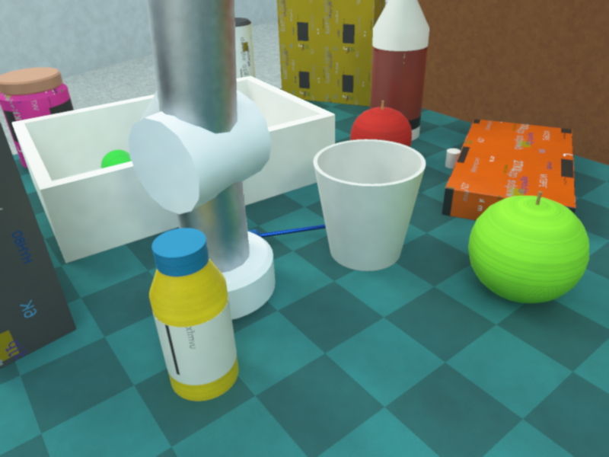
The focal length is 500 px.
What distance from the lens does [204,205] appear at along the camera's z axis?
341 millimetres

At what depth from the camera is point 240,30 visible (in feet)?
2.358

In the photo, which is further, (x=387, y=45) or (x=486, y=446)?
(x=387, y=45)

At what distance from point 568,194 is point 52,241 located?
495 millimetres

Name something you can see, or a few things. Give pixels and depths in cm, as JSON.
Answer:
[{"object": "cap", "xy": [451, 158], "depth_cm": 58.7}, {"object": "cup", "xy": [368, 209], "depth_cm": 38.4}, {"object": "bottle", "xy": [192, 316], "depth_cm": 28.1}, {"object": "box", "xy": [510, 167], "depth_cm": 52.0}]

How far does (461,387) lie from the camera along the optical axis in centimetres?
32.0

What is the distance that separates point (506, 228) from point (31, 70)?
57.2cm

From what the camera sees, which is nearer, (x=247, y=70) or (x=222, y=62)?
(x=222, y=62)

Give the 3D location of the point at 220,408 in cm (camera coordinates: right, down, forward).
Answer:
(-5.3, 11.3, 31.2)

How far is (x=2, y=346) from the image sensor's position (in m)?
0.340

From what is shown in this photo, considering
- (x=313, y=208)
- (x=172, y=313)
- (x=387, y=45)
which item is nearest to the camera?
(x=172, y=313)

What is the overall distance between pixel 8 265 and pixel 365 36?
23.32 inches

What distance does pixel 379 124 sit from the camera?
0.562 metres

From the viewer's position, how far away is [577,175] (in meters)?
0.568

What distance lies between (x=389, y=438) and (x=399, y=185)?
0.177 m

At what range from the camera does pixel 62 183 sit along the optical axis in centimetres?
42.0

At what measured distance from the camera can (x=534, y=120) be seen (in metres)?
0.906

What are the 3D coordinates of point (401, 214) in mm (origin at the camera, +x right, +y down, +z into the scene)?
(77, -11, 397)
